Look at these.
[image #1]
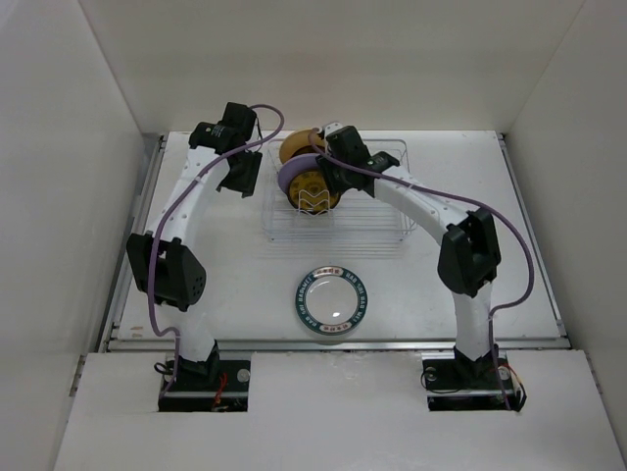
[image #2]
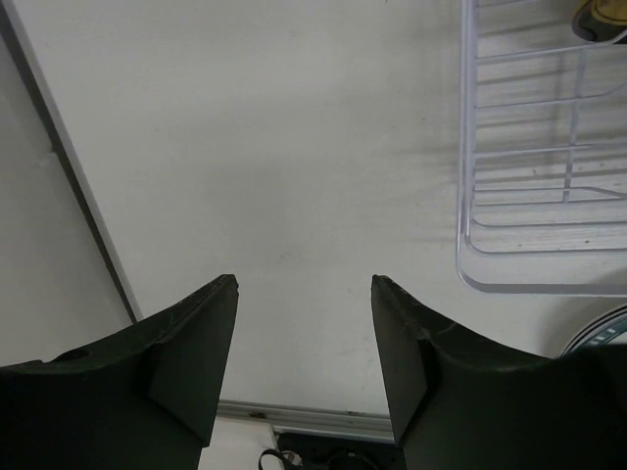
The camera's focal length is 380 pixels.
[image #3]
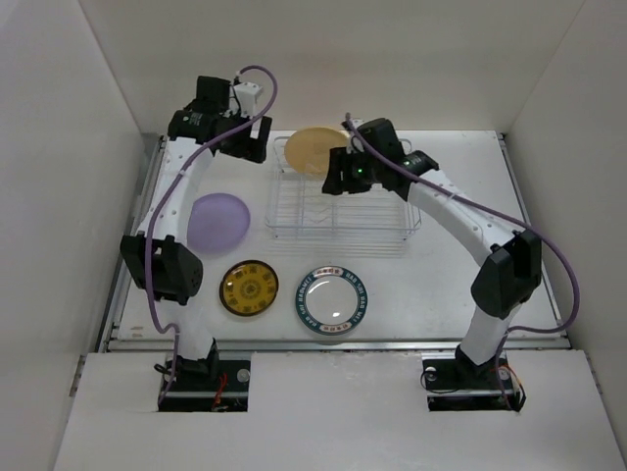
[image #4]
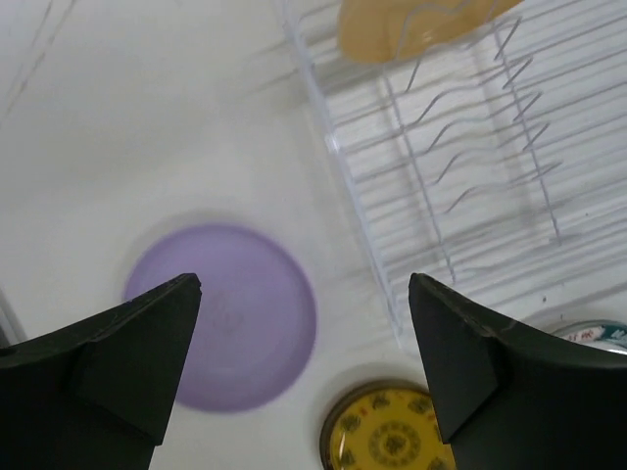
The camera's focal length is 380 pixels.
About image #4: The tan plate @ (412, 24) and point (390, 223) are 17.9 cm apart.
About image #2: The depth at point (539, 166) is 28.6 cm.
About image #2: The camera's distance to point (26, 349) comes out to 41.5 cm.
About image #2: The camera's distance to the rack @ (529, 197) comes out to 29.7 cm.
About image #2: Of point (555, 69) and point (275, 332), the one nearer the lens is point (555, 69).
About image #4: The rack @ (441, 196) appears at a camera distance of 38.9 cm.
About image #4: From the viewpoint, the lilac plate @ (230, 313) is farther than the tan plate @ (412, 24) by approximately 10.7 cm.
